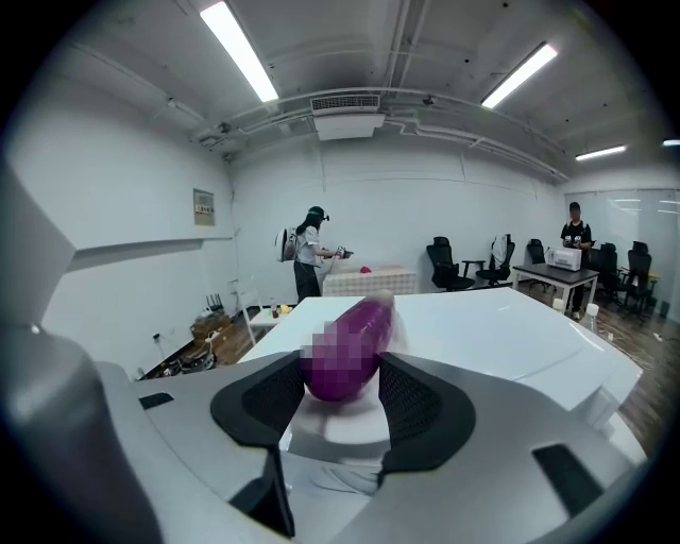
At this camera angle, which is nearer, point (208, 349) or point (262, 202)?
point (208, 349)

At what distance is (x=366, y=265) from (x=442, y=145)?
8.836ft

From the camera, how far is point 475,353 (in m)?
0.118

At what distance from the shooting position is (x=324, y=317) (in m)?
0.245

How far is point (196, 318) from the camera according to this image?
5.764ft

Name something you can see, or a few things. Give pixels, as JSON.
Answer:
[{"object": "eggplant", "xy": [352, 351]}]

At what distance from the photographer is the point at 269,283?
2.779m

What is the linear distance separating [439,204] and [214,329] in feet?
13.243

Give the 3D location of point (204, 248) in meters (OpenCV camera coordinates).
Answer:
(-2.062, -0.376, 1.987)

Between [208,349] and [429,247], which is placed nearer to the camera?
[208,349]

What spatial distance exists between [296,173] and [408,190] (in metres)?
1.896

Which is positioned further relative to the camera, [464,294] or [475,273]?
[475,273]

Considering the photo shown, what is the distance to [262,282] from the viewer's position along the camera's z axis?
2780mm

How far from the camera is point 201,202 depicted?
1.825 m

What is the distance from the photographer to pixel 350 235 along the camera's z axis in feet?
8.540

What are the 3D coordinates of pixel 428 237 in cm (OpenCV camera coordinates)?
(152.0, -61.5, 254.9)

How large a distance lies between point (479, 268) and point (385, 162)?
2642mm

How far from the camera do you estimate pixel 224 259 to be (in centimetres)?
241.9
